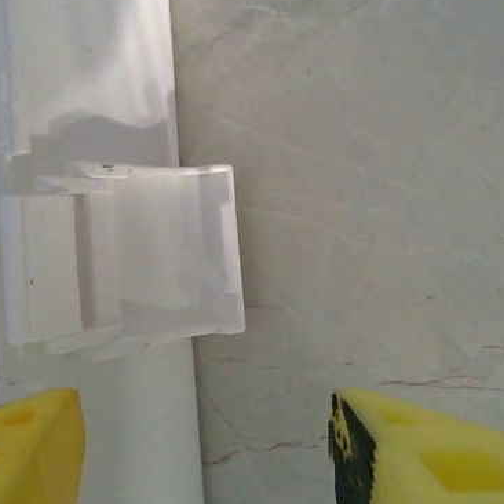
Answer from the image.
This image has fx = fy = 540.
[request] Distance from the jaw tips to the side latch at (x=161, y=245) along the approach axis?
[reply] About 2.4 in.
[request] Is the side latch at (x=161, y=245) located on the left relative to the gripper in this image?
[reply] Yes.
